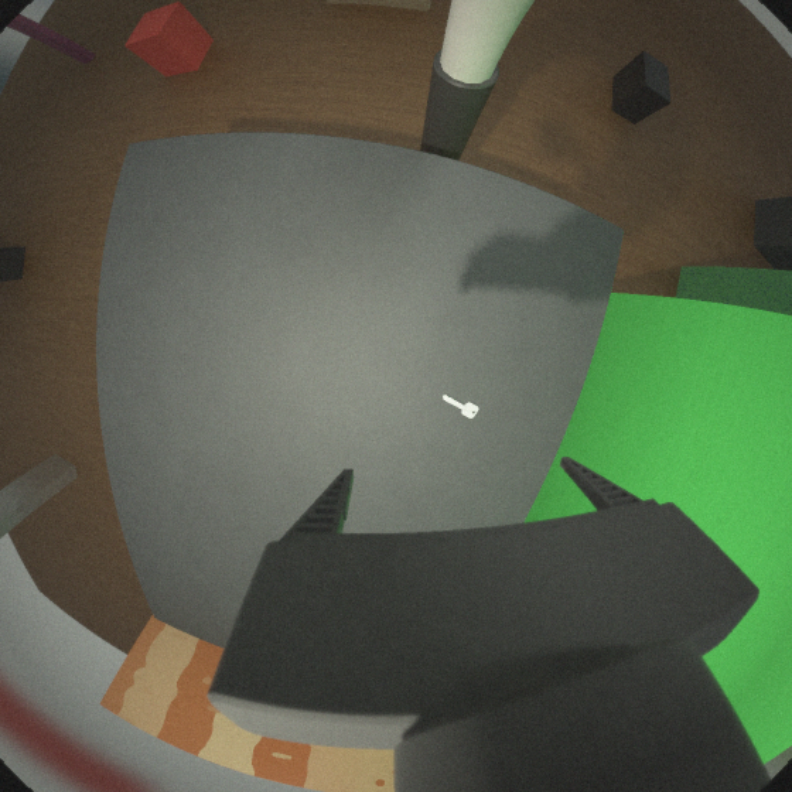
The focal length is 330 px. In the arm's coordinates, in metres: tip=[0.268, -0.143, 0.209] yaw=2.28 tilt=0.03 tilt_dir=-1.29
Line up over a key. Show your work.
Key: at (466, 408)
Going straight down, the gripper lands at: (421, 352)
Gap right in the image ≈ 0.059 m
Gap up in the image ≈ -0.076 m
Image right, in the arm's axes = (cos(yaw), sin(yaw)) = (cos(2.28), sin(2.28)) = (-0.651, 0.759)
Image up, in the arm's axes = (-sin(yaw), cos(yaw)) = (-0.759, -0.651)
Move = gap right × image right + gap up × image up = 0.059 × (-0.651, 0.759) + (-0.076) × (-0.759, -0.651) = (0.019, 0.094) m
New position = tip + move = (0.268, -0.143) + (0.019, 0.094) = (0.287, -0.049) m
Length of the move = √(0.019² + 0.094²) = 0.096 m
Lined up before the move (within 0.02 m)? 0.096 ≥ 0.02, so no
